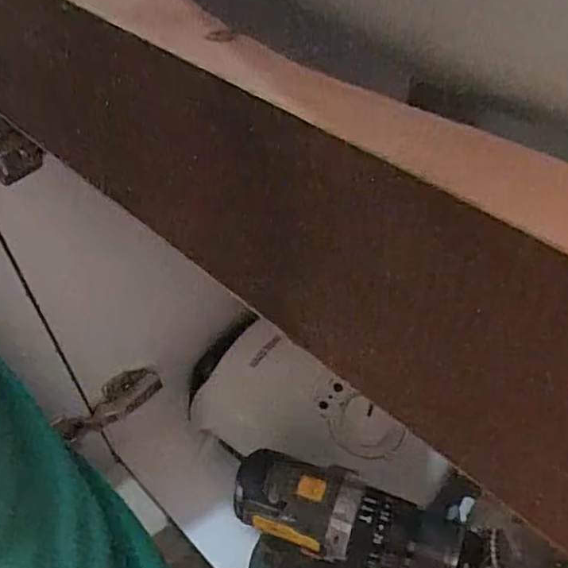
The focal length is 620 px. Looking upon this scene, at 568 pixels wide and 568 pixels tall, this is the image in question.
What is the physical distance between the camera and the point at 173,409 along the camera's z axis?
0.662 m

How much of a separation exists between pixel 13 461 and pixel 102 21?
0.160 meters

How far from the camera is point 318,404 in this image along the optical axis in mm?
602

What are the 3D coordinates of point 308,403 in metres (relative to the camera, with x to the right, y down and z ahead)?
(0.024, 0.118, 0.608)

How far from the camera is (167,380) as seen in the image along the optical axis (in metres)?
0.645

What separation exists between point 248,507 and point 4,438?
222 millimetres

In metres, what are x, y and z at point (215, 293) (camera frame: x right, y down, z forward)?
(-0.062, 0.009, 0.554)

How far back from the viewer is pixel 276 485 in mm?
410

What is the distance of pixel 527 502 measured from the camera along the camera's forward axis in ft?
0.442

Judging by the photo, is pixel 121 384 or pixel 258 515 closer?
pixel 258 515

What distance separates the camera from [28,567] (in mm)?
217

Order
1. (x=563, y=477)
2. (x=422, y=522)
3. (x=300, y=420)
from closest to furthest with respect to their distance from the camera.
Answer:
(x=563, y=477) < (x=422, y=522) < (x=300, y=420)

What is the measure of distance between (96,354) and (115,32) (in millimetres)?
470

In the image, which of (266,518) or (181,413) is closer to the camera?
(266,518)

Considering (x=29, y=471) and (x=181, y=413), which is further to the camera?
(x=181, y=413)

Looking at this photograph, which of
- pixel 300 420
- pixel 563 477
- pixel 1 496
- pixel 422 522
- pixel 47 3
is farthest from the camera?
pixel 300 420

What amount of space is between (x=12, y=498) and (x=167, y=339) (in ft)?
1.241

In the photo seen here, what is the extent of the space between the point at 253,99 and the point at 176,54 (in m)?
0.026

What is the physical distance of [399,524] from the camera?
0.390m

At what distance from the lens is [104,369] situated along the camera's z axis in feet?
1.971

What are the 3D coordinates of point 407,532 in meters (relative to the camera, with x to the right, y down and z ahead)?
(0.078, 0.158, 0.390)

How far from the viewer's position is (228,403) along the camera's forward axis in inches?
25.40

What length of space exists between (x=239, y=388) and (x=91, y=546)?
394 millimetres
